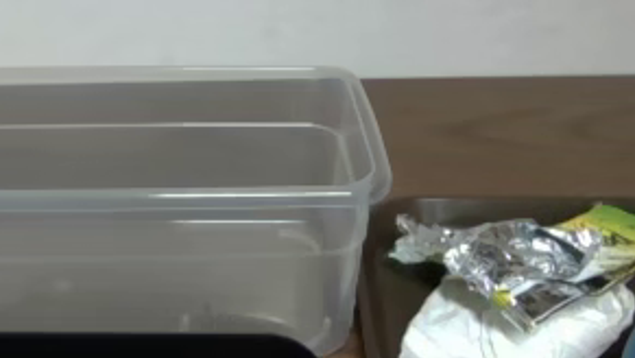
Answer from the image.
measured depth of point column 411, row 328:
33.8cm
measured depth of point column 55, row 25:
57.8cm
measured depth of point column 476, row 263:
34.6cm
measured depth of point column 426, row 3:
60.6cm
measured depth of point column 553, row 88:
62.9cm
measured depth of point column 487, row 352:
32.4cm
